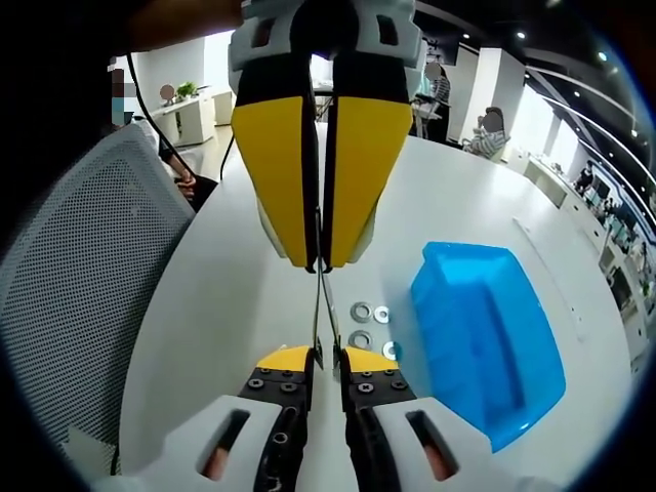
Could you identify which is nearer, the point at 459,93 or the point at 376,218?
the point at 376,218

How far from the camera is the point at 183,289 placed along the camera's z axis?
16.9cm

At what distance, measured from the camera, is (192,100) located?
81.72 inches

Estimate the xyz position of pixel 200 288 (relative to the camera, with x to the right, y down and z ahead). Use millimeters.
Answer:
(-119, 35, 173)

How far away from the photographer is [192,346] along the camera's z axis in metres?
0.134

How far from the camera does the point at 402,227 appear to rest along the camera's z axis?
0.262 metres

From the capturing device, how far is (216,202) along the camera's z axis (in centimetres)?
26.7

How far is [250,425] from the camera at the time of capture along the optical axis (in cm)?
4.2

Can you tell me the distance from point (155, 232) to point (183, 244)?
0.043 m

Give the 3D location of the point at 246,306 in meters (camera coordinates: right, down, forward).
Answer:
(-0.069, 0.047, 0.168)

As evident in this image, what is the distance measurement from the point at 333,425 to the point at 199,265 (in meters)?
0.186

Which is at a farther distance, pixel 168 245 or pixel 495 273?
pixel 168 245

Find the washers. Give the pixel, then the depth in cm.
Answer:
(361, 311), 17.6 cm

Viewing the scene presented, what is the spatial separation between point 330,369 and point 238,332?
0.249 feet

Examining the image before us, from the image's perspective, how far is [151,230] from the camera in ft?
0.613

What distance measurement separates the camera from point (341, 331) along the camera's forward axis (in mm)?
161

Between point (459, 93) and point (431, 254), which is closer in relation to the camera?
point (431, 254)

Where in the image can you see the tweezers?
(321, 285)

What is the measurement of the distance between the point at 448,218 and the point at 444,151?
44.5cm
